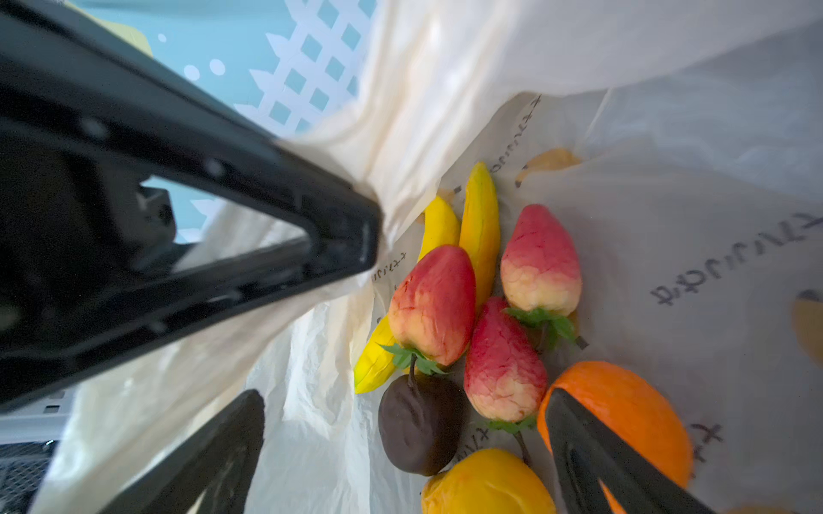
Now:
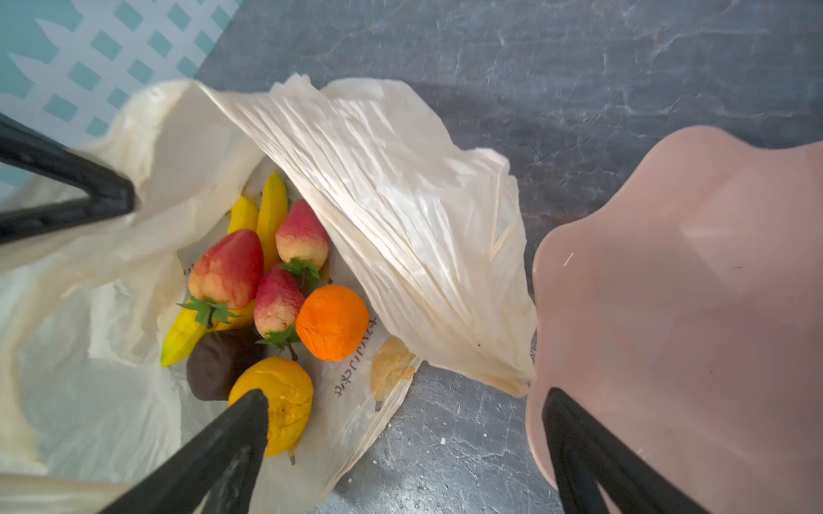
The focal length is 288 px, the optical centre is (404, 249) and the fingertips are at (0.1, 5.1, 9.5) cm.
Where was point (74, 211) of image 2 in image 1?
[290, 271]
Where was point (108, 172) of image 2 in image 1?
[346, 190]
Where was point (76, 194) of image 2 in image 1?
[290, 236]
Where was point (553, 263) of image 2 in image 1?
out of view
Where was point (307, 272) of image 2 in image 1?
[549, 327]
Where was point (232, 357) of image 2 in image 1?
[435, 425]
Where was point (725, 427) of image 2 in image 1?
out of view
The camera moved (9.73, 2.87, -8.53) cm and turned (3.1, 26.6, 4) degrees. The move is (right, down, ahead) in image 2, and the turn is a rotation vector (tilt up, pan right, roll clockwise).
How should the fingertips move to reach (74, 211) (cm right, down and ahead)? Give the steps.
Match in image 1: (290, 271)
Lens distortion: small
Corrected for the turn = (290, 271) rotated by (-3.1, -26.6, -4) degrees = (84, 316)
Disparity in y = 316 − 211 = 105 px
Pixels from centre = 316 − 249 = 67 px
Depth = (focal length × move down − pixels from centre × move ahead) ÷ disparity = (288 × 2.87 − 67 × (-8.53)) ÷ 105 = (826.56 − (-571.51)) ÷ 105 = 1398.07 ÷ 105 = 13.3 cm
Right of the camera ≈ -15.3 cm
Down from the camera ≈ -1.6 cm
From the fingertips = (right, down, depth) − fingertips = (-15.3, -1.6, 13.3) − (0.1, 5.1, 9.5) = (-15.4, -6.7, 3.8) cm
Between the fingers? no
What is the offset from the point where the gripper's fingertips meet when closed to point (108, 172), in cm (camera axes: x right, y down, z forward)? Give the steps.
Match in image 1: (346, 190)
Lens distortion: small
Corrected for the turn = (346, 190) rotated by (-3.1, -26.6, -4) degrees = (176, 205)
Disparity in x = 176 − 108 = 68 px
Pixels from centre = 176 − 404 = -228 px
Depth = (focal length × move right − pixels from centre × move ahead) ÷ disparity = (288 × 9.73 − (-228) × (-8.53)) ÷ 68 = (2802.24 − 1944.84) ÷ 68 = 857.4 ÷ 68 = 12.6 cm
Right of the camera ≈ -13.0 cm
Down from the camera ≈ -3.1 cm
From the fingertips = (right, down, depth) − fingertips = (-13.0, -3.1, 12.6) − (0.1, 5.1, 9.5) = (-13.1, -8.2, 3.1) cm
Between the fingers? no
